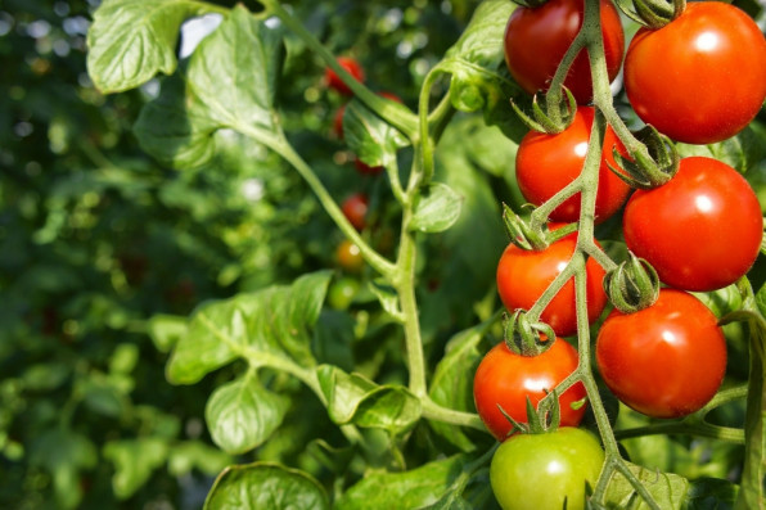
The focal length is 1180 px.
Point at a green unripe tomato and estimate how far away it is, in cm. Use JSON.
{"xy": [545, 469], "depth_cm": 27.5}
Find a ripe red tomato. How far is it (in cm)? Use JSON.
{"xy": [697, 226], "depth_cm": 28.8}
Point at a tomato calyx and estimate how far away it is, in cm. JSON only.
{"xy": [648, 161], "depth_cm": 28.8}
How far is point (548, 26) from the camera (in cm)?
31.8
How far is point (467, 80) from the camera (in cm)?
34.5
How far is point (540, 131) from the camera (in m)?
0.315
